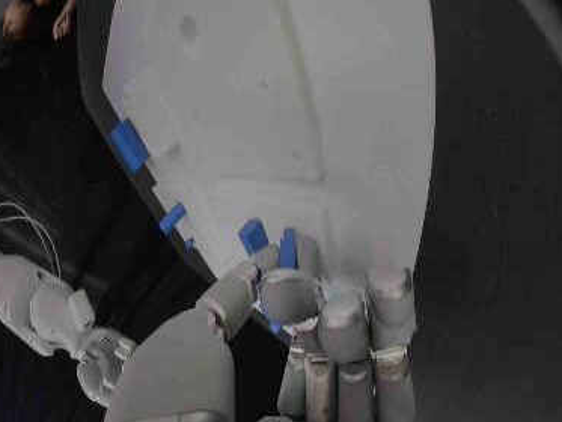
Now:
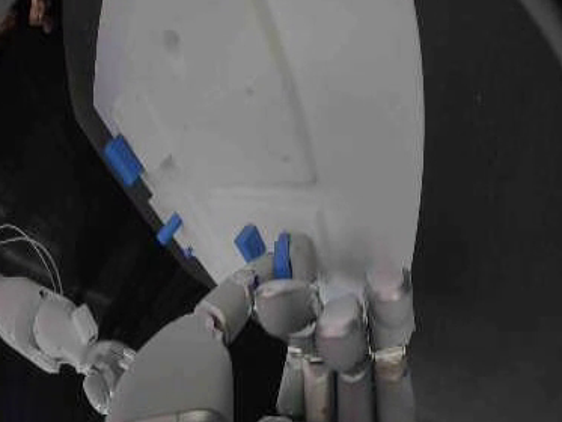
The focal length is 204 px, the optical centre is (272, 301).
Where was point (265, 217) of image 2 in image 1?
[271, 212]
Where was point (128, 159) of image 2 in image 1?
[135, 144]
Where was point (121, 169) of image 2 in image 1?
[126, 154]
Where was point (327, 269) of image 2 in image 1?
[330, 270]
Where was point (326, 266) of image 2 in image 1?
[329, 267]
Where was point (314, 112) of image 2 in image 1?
[326, 112]
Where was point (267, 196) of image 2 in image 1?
[274, 191]
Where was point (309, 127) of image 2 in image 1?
[321, 126]
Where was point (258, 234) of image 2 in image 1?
[262, 229]
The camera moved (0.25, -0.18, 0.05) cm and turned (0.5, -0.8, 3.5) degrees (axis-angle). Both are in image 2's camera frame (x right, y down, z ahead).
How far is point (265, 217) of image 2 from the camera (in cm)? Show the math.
Same point in image 1: (271, 212)
Lens distortion: too large to triangulate
Depth by eye ≈ 13.4 cm
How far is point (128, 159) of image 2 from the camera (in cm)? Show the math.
Same point in image 1: (135, 144)
Lens distortion: too large to triangulate
Depth by eye ≈ 20.2 cm
